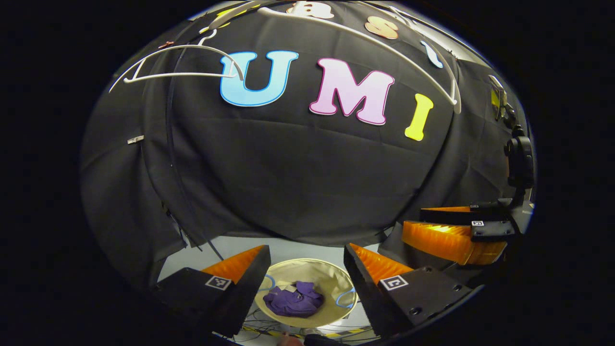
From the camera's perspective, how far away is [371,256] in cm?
11.4

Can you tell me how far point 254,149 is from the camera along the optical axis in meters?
0.557

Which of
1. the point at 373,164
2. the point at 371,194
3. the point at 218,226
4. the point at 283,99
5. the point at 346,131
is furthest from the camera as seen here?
the point at 218,226

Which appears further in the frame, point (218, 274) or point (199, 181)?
point (199, 181)

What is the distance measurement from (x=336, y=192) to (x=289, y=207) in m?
0.230

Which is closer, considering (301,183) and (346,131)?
(346,131)

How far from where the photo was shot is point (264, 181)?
0.628 metres

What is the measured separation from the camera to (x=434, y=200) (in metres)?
0.570

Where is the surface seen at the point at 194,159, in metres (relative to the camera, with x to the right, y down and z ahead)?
(-0.505, -0.080, 0.557)

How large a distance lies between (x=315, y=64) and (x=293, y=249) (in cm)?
106.7

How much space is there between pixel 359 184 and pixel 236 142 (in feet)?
1.831

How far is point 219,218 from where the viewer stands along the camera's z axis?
75.6cm

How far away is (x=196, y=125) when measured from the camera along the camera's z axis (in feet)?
1.571

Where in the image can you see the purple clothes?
(294, 301)

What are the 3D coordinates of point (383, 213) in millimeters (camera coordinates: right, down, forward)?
(437, 247, 771)

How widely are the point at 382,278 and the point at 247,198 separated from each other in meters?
0.679

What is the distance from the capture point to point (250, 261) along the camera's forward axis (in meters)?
0.111

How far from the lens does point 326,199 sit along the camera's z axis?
69.2 cm
